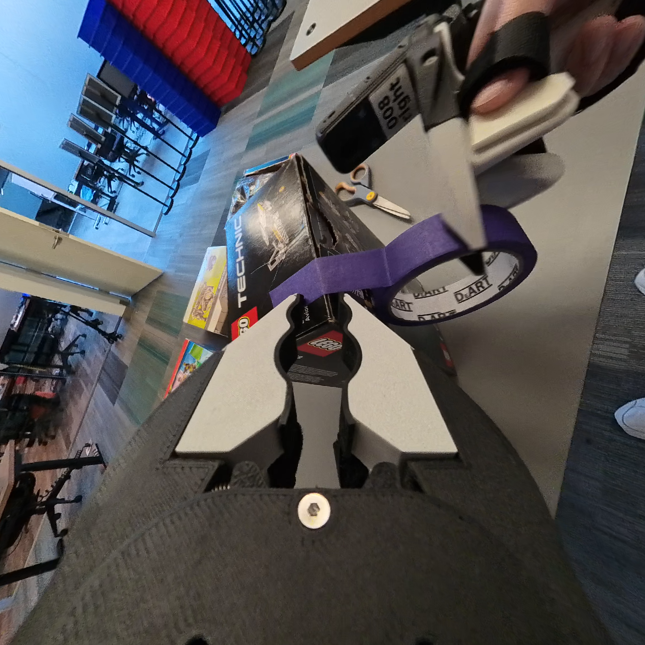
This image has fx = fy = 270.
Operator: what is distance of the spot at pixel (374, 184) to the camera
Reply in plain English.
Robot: 0.50 meters, roughly.
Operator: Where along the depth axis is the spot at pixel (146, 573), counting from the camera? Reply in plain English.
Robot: Roughly 0.04 meters from the viewpoint.
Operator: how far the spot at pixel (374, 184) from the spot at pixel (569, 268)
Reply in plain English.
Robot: approx 0.34 meters
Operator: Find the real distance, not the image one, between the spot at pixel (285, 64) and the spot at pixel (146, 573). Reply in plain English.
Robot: The distance is about 3.66 meters.
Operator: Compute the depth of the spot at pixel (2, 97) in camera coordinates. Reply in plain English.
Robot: I'd estimate 2.63 meters.
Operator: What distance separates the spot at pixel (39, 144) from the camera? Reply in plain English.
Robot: That's 2.85 meters.
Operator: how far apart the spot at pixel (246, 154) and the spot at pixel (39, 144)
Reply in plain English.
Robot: Around 2.27 meters.
